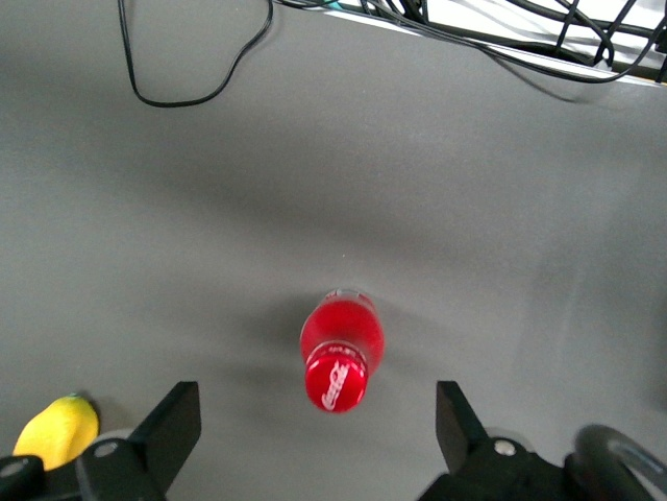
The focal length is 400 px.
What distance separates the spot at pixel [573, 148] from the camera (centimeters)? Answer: The camera is 34.8 centimeters from the spot at pixel [573, 148].
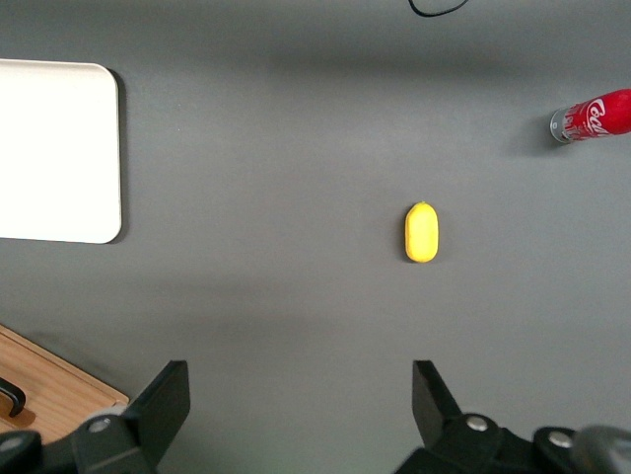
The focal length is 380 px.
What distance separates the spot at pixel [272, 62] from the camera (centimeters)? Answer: The camera is 54.8 centimeters from the spot at pixel [272, 62].
